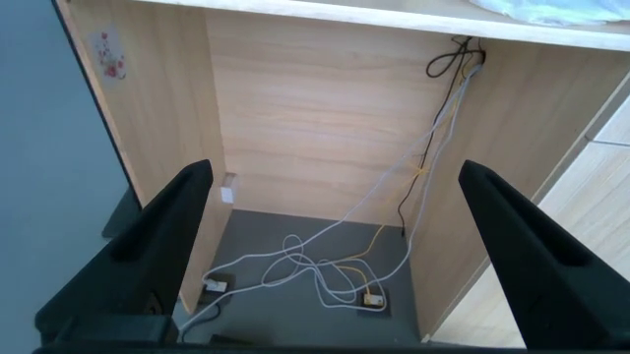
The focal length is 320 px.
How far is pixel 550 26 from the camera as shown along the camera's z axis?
401mm

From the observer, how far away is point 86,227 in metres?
1.332

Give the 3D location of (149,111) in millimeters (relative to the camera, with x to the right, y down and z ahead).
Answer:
(-345, -152, 688)

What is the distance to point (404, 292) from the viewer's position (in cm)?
120.8

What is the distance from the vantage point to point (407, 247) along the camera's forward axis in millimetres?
1327

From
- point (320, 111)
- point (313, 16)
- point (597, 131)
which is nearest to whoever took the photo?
point (313, 16)

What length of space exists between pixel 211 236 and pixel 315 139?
0.515 metres

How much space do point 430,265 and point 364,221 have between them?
38.0 cm

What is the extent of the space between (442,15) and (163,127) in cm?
62.3

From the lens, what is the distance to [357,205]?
1345mm

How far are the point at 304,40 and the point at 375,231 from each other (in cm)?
80.1

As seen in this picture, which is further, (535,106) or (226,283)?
(226,283)

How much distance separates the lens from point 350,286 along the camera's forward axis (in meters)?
1.208

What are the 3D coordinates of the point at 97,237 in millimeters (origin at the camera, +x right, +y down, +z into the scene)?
(-855, 212, 1303)

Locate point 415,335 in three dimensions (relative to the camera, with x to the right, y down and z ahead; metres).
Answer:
(0.347, 0.513, 1.105)

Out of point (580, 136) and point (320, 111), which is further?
point (320, 111)

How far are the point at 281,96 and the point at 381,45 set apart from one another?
34.0 centimetres

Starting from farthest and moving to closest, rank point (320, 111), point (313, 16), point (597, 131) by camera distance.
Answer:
point (320, 111) > point (597, 131) > point (313, 16)

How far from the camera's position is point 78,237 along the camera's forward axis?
51.07 inches

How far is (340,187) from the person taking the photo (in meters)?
1.290

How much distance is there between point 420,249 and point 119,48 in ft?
3.499

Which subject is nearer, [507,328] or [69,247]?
[507,328]

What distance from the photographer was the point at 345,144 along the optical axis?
1.150 metres
